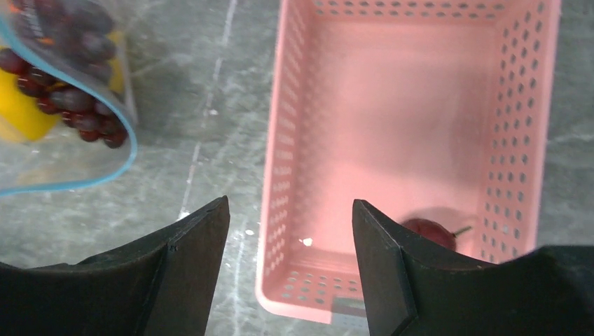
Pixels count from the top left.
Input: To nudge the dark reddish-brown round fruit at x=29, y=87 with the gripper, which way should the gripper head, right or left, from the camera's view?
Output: left
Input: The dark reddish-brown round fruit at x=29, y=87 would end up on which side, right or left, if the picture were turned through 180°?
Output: right
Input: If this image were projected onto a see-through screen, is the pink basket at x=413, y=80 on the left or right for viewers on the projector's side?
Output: right
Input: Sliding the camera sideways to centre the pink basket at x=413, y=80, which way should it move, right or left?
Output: right
